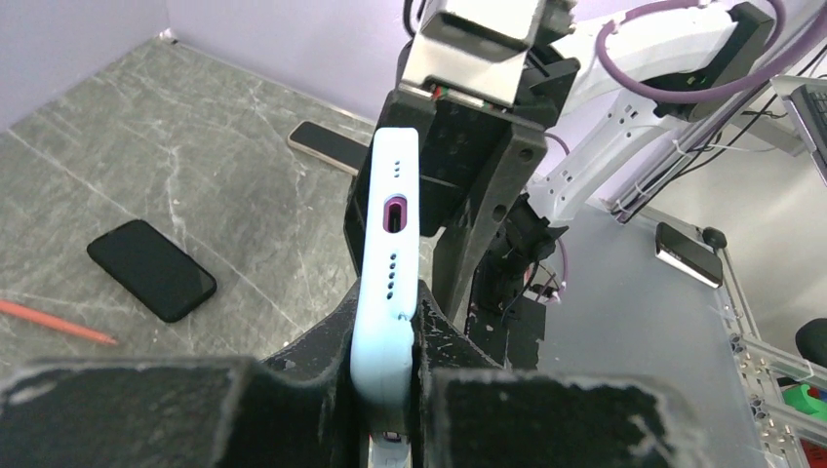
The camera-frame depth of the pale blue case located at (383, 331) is 3.2 inches.
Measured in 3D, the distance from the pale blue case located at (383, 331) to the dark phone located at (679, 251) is 37.7 inches.
